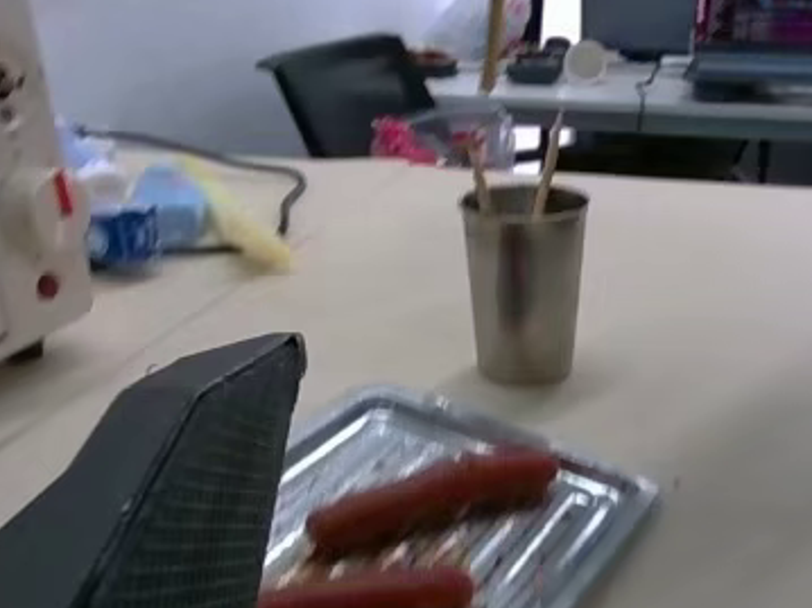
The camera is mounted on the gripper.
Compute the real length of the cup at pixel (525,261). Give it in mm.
It comes to about 99 millimeters.

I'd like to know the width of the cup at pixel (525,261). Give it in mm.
About 51 millimeters across.

